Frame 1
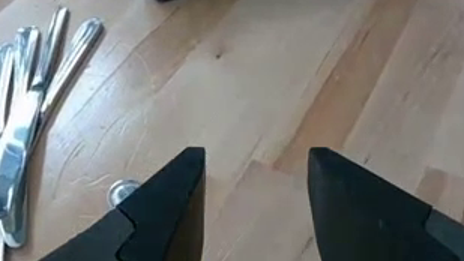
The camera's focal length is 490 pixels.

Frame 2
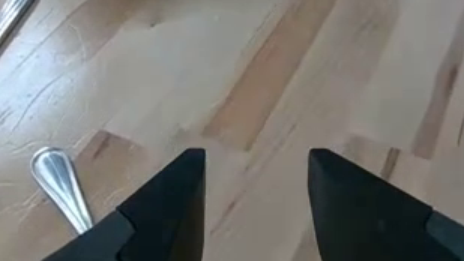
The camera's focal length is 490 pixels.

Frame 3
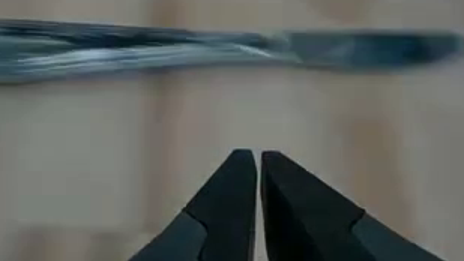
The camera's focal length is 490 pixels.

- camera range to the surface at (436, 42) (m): 0.226
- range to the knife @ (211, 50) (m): 0.174
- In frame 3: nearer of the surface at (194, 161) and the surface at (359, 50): surface at (194, 161)
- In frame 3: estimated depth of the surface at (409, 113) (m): 0.202
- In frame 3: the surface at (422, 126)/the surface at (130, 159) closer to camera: surface at (130, 159)
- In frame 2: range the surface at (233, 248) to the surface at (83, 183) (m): 0.089
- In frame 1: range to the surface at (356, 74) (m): 0.314
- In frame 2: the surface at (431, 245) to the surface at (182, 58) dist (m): 0.262
